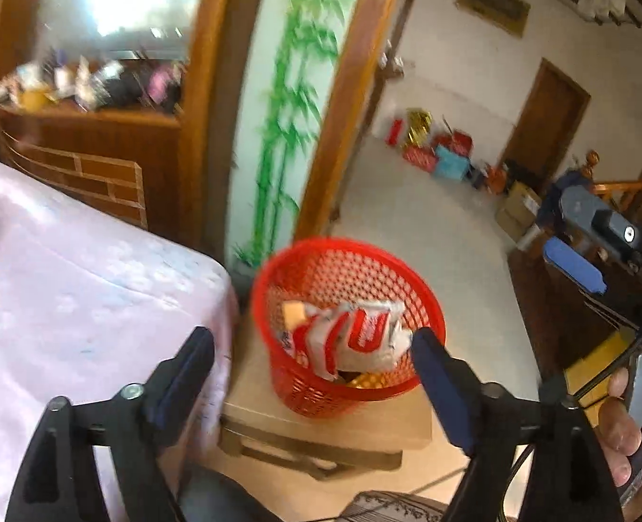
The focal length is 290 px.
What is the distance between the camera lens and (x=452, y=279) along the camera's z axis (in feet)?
6.047

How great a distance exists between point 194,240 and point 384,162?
287.6cm

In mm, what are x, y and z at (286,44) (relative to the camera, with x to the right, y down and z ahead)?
(-62, -408, 441)

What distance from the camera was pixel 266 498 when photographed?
667 mm

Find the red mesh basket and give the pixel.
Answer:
[349, 316]

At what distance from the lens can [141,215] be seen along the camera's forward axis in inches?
23.27

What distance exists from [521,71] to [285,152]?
13.749 feet

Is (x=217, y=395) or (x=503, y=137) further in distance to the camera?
(x=503, y=137)

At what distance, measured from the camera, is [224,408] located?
366 mm

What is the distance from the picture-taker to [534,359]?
145.3 centimetres

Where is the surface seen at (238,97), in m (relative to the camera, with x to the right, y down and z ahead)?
(-0.168, -0.333, 0.514)

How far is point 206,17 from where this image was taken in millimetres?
312

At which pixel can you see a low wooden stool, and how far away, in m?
(330, 420), 0.375 m

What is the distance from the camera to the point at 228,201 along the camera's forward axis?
700 mm

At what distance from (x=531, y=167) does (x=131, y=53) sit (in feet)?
15.601

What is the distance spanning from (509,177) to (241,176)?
4337 mm

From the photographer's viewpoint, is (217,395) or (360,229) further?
(360,229)

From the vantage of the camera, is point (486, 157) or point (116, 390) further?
point (486, 157)

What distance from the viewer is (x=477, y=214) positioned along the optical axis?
279.4 cm
